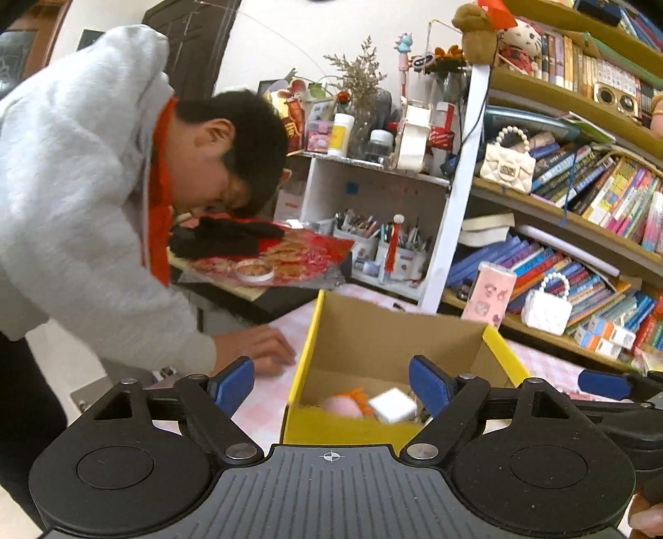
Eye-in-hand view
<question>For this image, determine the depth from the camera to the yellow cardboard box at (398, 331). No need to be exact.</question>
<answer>Close to 39 cm.</answer>
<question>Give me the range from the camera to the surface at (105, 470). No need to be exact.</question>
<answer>4 cm or so.</answer>
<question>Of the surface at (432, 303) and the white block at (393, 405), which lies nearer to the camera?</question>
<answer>That would be the white block at (393, 405).</answer>
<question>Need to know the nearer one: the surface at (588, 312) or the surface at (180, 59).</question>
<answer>The surface at (588, 312), I think.</answer>
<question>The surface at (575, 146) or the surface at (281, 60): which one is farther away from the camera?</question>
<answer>The surface at (281, 60) is further away.</answer>
